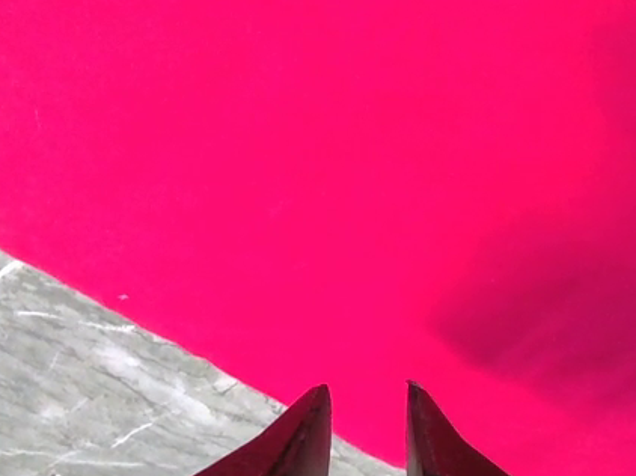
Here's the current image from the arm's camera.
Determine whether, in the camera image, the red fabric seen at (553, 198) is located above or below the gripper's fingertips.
above
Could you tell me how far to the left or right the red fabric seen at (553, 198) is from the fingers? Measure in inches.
1.8 to the right
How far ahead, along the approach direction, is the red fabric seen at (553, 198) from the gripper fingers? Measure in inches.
1.4
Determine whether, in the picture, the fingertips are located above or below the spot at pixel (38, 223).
below
